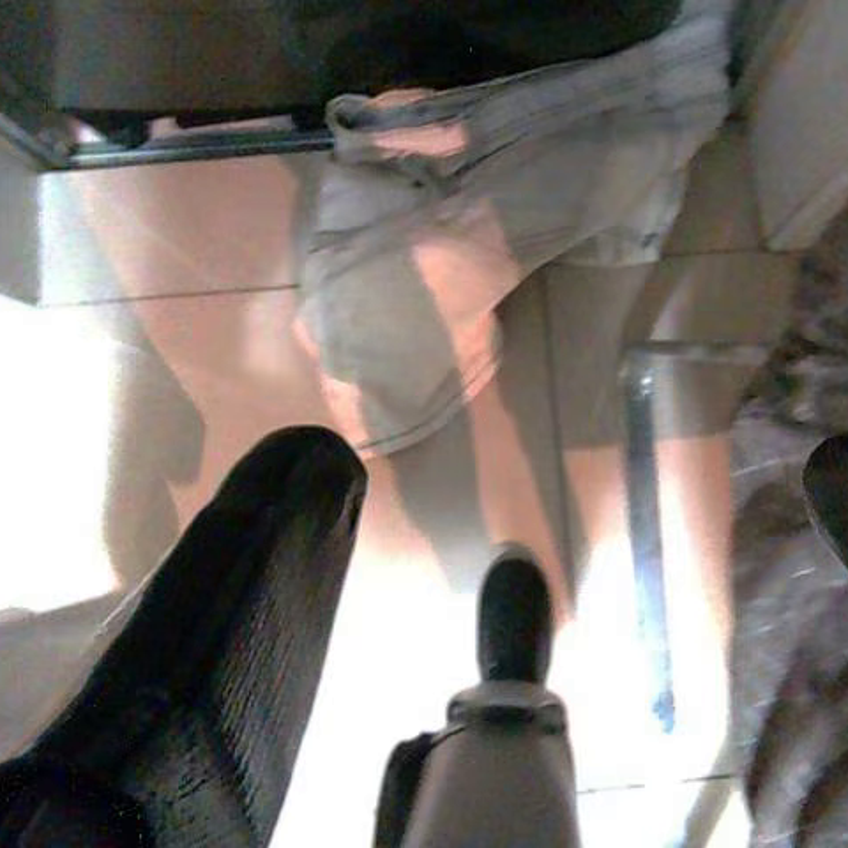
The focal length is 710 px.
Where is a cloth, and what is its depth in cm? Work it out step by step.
Pixel: (393, 283)
Edges: (303, 290), (682, 189)
Size in pixels = sqrt((682 - 303)**2 + (290 - 189)**2) = 392 px
Physical size ~ 33.2 cm
Depth = focal length * physical size / size in pixels = 710 * 33.2 / 392 = 60.1 cm
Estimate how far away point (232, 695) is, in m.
0.062
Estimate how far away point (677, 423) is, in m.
0.640
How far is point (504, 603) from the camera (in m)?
0.620
